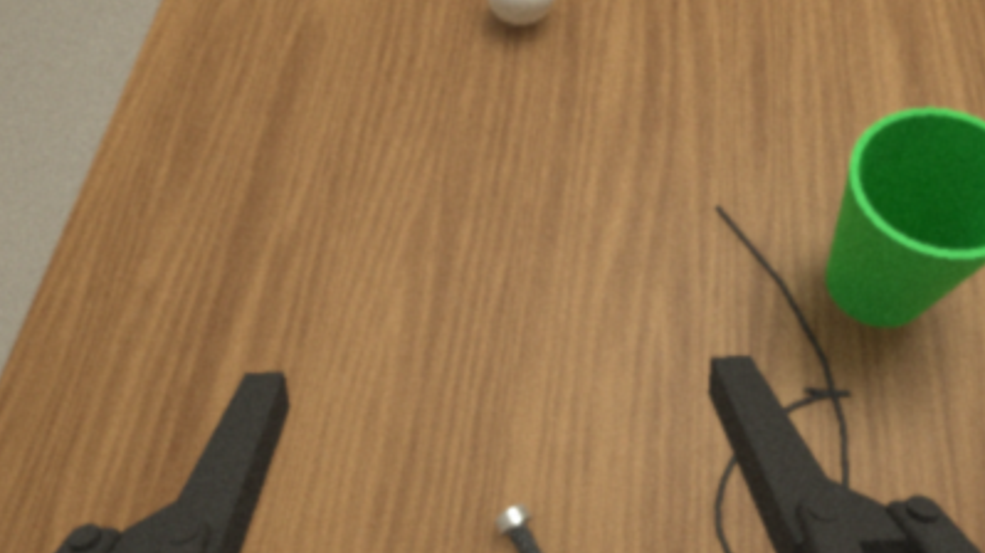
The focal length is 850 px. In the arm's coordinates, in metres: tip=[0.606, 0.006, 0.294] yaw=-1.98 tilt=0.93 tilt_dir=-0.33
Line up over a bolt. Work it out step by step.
Bolt: pixel (524, 544)
Spot straight below the gripper: (555, 542)
Gap right in the image ~ -0.013 m
Gap up in the image ~ -0.001 m
Image right, in the arm's axes = (cos(yaw), sin(yaw)) = (cos(-1.98), sin(-1.98)) = (-0.398, -0.917)
Image up, in the arm's axes = (-sin(yaw), cos(yaw)) = (0.917, -0.398)
Move = gap right * image right + gap up * image up = -0.013 * (-0.398, -0.917) + (-0.001) * (0.917, -0.398) = (0.004, 0.012) m
Goal = tip + move = (0.606, 0.006) + (0.004, 0.012) = (0.610, 0.018) m
Length of the move = sqrt(0.004**2 + 0.012**2) = 0.013 m
Lined up before moving (within 0.02 m)? 0.013 < 0.02, so yes
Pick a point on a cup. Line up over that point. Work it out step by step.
Cup: pixel (931, 203)
Spot straight below the gripper: (555, 542)
Gap right in the image ~ 0.175 m
Gap up in the image ~ 0.125 m
Image right, in the arm's axes = (cos(yaw), sin(yaw)) = (cos(-1.98), sin(-1.98)) = (-0.398, -0.917)
Image up, in the arm's axes = (-sin(yaw), cos(yaw)) = (0.917, -0.398)
Move = gap right * image right + gap up * image up = 0.175 * (-0.398, -0.917) + 0.125 * (0.917, -0.398) = (0.045, -0.210) m
Goal = tip + move = (0.606, 0.006) + (0.045, -0.210) = (0.651, -0.204) m
Length of the move = sqrt(0.045**2 + (-0.210)**2) = 0.215 m
Lined up before moving (within 0.02 m)? 0.215 >= 0.02, so no
